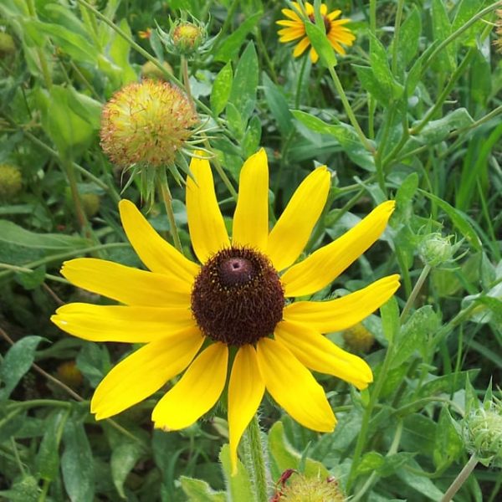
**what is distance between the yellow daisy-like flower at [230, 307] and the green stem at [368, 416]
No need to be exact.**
5 cm

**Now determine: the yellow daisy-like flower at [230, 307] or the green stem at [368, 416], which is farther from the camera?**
the green stem

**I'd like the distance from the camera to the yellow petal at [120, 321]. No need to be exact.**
23 cm

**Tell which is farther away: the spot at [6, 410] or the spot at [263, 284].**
the spot at [6, 410]

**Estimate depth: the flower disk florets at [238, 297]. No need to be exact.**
22 cm

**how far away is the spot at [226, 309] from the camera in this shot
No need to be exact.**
22 cm

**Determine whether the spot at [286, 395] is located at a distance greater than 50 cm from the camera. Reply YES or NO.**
NO

